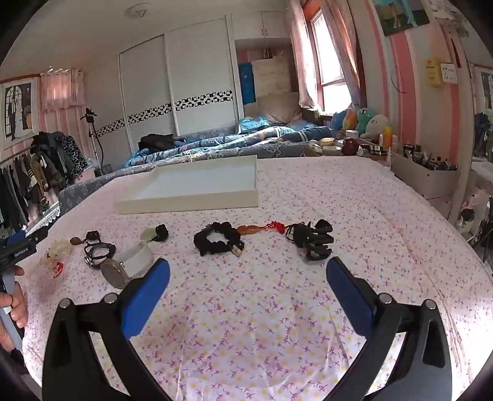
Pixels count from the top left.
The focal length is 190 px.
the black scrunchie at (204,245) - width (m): 0.064
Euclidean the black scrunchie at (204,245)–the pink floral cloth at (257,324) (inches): 5.0
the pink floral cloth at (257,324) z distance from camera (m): 0.149
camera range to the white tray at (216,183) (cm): 46.5
